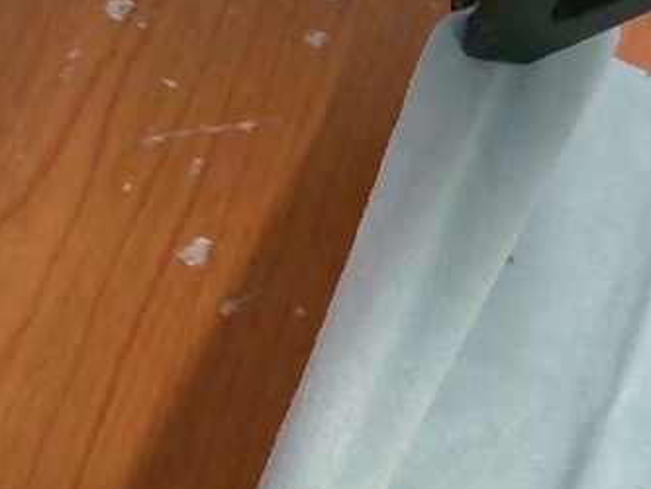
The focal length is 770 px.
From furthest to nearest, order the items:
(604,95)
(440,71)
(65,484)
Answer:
(604,95) → (440,71) → (65,484)

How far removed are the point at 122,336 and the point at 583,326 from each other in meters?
0.084

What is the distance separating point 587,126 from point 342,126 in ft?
0.160

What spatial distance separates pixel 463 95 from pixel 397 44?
25 mm

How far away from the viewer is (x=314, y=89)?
157 mm

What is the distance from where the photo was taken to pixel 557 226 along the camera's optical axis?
15.2cm

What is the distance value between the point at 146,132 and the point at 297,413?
62mm

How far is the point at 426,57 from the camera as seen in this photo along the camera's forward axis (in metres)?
0.144

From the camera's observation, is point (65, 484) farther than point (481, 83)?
No

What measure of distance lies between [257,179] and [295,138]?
0.012 metres

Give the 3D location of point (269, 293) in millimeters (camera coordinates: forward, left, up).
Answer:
(140, 10, -9)

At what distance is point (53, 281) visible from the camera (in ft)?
0.443

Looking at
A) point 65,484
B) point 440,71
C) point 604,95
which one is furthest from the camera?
point 604,95

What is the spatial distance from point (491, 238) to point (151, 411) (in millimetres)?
69

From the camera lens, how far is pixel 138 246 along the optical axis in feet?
0.459

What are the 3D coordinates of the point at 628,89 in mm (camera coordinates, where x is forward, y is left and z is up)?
(166, -61, 31)

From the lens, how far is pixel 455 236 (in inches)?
5.61

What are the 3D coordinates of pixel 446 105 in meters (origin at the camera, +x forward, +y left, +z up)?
(0.144, -0.021, 0.025)

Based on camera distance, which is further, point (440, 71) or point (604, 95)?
point (604, 95)

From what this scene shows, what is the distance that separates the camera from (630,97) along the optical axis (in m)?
0.166

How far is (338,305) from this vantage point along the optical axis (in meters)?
0.132

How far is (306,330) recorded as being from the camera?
138 millimetres
